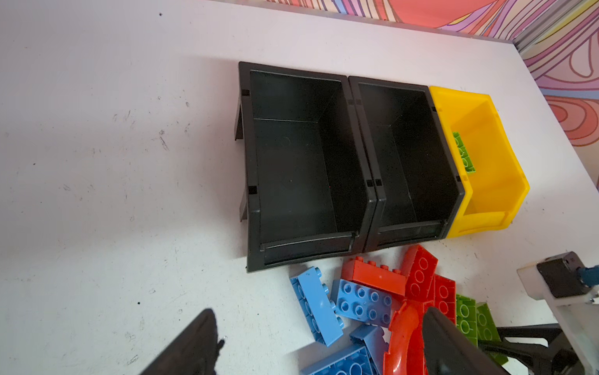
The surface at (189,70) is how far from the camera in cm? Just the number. 32.6
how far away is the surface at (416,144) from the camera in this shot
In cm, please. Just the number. 34.0
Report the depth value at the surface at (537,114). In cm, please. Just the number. 52.9
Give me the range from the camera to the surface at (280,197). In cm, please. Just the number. 30.0
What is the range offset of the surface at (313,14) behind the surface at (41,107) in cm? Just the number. 17.2
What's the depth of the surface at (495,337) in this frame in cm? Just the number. 31.0
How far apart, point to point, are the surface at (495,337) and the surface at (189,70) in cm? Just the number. 48.5
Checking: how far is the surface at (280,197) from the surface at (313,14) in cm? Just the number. 32.6
